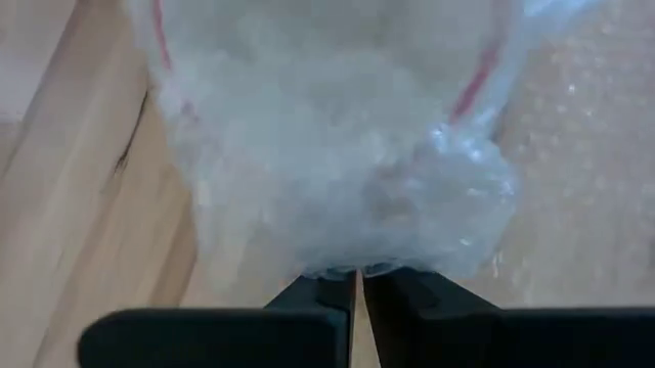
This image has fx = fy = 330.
80 mm — is the spot at pixel (98,221) closer than that to the camera? (yes/no)
=> no
400 mm — is the spot at pixel (90,272) closer than that to the camera? (yes/no)
=> yes
330 mm — is the spot at pixel (303,50) closer than that to the camera? (yes/no)
=> yes
50 mm — is the spot at pixel (227,345) closer than that to the camera? (yes/no)
=> yes
350 mm — is the spot at pixel (70,334) closer than that to the camera? (yes/no)
=> yes
300 mm — is the spot at pixel (154,188) closer than that to the camera? (yes/no)
=> yes
please estimate depth for the spot at pixel (376,290)
In mm, please.
=> The camera sees the spot at pixel (376,290) at a depth of 83 mm.
